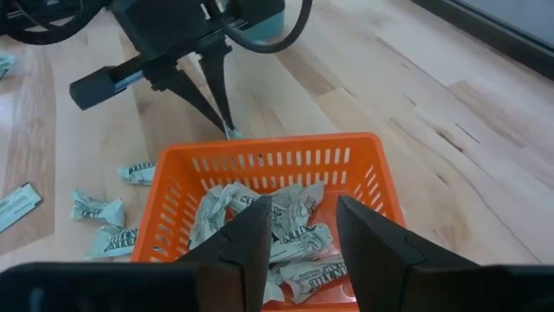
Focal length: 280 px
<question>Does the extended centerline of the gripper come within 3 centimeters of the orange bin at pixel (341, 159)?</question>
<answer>no</answer>
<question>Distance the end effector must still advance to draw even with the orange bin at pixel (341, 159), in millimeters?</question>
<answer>approximately 100 millimeters</answer>
